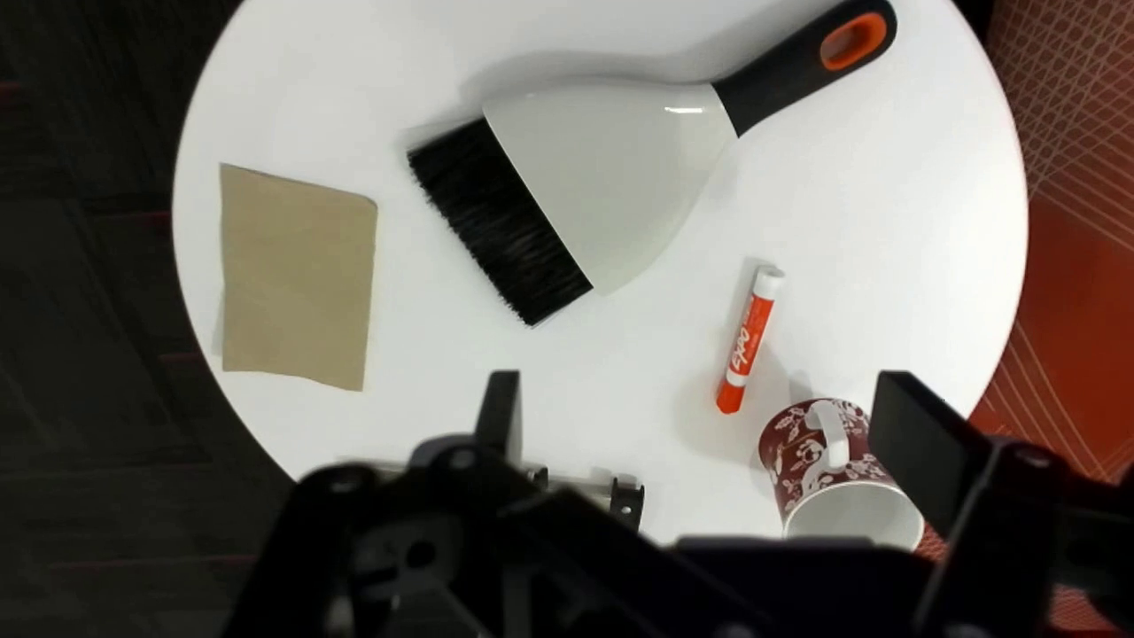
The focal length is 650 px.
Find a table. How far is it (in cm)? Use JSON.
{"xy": [930, 239], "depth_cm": 43.3}
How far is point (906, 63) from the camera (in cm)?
37.8
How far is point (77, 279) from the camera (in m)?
1.32
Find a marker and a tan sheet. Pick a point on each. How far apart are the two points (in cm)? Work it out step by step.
Marker: pixel (746, 342), depth ≈ 45.7 cm
Tan sheet: pixel (296, 280), depth ≈ 47.2 cm
Difference in the image plane ≈ 32.6 cm
Depth difference = 47.2 − 45.7 = 1.5 cm
Distance = √(difference in the image plane² + depth difference²) = √(32.6² + 1.5²) = 32.6 cm
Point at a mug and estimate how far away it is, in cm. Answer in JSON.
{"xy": [803, 453], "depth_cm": 45.5}
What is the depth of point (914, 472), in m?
0.14
